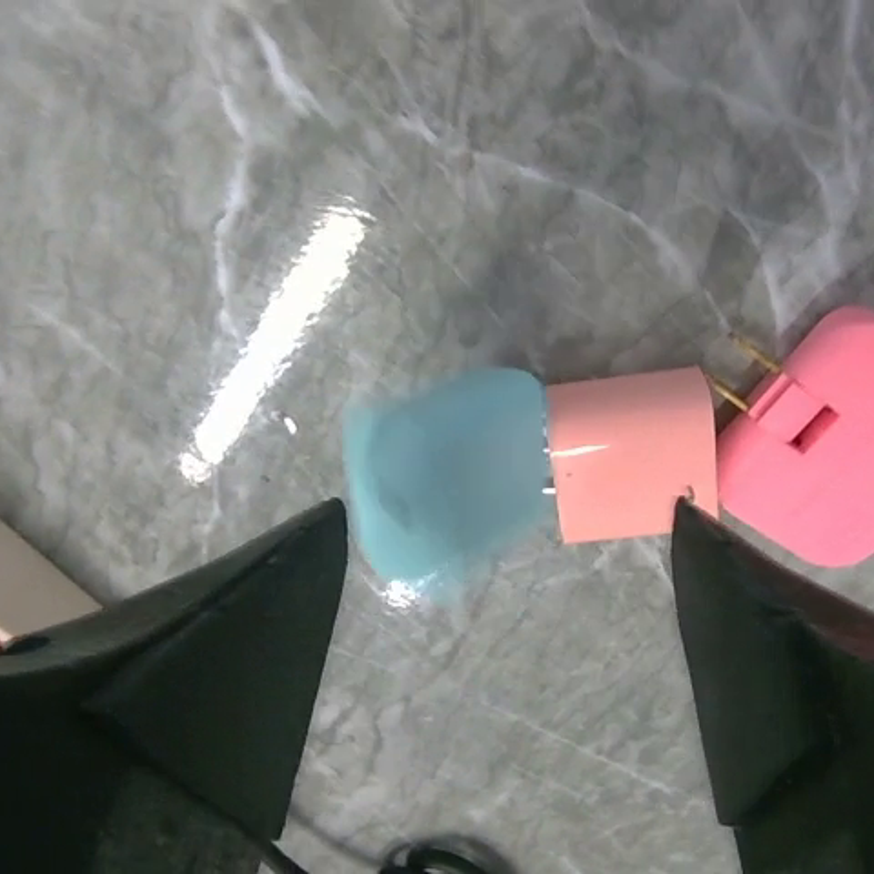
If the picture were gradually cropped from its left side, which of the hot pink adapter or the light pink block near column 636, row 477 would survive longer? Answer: the hot pink adapter
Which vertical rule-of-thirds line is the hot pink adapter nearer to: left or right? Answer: right
